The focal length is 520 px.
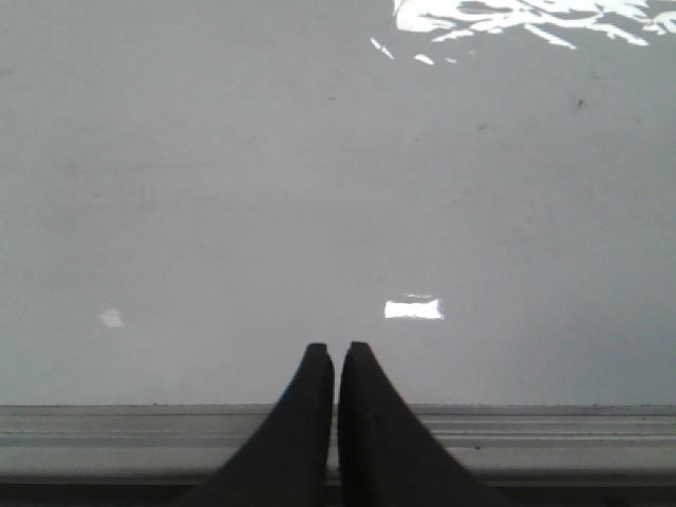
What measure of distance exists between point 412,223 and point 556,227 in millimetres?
46

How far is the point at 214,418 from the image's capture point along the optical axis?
16.9cm

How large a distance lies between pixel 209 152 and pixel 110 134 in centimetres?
3.4

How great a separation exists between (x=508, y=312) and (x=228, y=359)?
92mm

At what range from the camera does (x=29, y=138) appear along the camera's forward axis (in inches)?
7.01

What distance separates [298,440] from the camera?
2.96 inches

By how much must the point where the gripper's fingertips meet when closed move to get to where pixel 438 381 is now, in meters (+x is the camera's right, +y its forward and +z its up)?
(0.033, 0.051, -0.015)

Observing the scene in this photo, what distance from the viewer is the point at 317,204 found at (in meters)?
0.173

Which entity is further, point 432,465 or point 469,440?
point 469,440

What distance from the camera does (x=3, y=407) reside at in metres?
0.170

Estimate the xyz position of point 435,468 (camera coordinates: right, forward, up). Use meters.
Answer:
(0.013, 0.070, -0.031)

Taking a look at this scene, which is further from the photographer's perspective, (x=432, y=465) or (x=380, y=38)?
(x=380, y=38)

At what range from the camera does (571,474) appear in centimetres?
15.9

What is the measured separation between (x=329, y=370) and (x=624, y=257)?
0.384 feet

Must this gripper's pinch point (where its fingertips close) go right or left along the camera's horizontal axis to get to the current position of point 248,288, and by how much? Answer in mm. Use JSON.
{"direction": "left", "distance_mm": 29}

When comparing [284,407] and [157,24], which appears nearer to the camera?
[284,407]

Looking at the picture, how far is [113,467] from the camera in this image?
163 mm

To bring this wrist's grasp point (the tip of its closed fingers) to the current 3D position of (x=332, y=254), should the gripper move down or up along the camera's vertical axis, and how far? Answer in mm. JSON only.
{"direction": "up", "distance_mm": 26}

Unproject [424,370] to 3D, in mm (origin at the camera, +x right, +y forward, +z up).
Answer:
(27, 168, -44)

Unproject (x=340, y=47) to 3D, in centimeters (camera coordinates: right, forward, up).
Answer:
(0.1, 17.6, 6.2)

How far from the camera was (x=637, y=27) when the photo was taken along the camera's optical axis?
0.562 feet

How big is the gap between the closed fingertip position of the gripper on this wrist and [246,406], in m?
0.065

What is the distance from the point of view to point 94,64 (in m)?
0.179

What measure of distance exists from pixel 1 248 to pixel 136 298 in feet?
0.160

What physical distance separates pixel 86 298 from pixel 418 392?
0.372 feet
